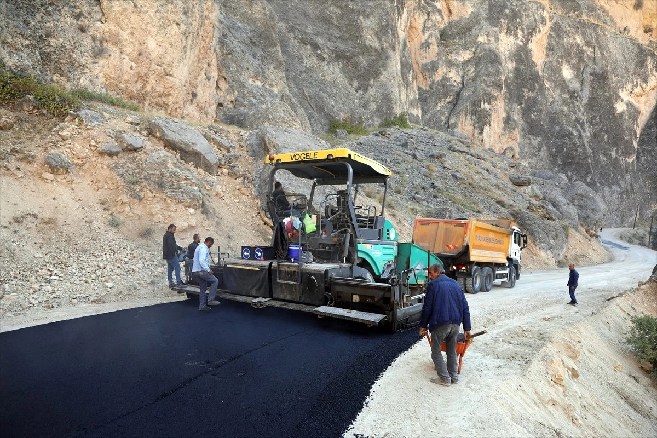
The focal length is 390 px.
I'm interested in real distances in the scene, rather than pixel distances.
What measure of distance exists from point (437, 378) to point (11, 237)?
890 centimetres

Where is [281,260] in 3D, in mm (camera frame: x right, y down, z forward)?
(-819, 733, 6887)

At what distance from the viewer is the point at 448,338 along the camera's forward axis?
4.50m

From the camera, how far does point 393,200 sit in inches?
781

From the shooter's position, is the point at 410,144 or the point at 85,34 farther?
the point at 410,144

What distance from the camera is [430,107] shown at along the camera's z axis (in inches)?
1683

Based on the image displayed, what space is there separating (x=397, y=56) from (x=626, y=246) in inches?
1159

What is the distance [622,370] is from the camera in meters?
7.04

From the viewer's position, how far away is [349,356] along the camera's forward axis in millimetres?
5168

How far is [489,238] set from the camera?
12.6m

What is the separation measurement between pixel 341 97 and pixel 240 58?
38.4 feet

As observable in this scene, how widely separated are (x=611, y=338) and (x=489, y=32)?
44.9m

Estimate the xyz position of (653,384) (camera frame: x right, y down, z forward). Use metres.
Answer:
(5.93, 3.02, 7.17)

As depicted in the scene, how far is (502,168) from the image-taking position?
3297 centimetres

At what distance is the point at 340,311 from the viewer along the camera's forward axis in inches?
231

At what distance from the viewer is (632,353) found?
780cm

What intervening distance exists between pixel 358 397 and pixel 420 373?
42.2 inches

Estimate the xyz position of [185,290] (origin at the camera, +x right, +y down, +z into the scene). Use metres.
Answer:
(-2.75, 1.39, 7.58)

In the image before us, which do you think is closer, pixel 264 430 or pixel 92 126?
pixel 264 430

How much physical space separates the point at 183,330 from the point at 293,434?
129 inches

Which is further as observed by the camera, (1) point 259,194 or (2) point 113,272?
(1) point 259,194

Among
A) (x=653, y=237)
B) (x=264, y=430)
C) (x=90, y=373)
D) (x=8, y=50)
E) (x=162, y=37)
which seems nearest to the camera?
(x=264, y=430)

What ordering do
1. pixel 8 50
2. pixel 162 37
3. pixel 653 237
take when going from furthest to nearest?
pixel 653 237, pixel 162 37, pixel 8 50
